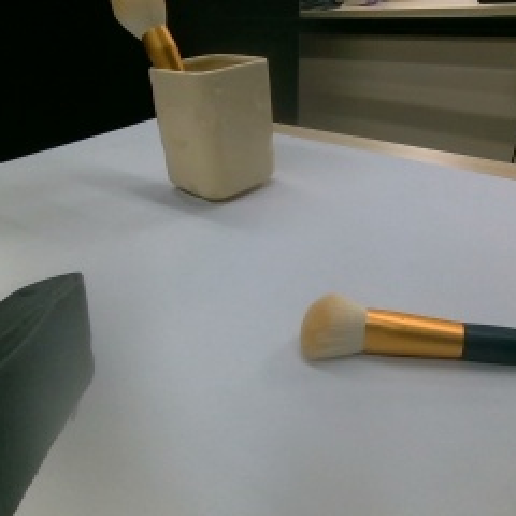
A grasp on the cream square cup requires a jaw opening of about four inches.
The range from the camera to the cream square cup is fourteen inches.
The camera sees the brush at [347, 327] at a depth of nine inches.
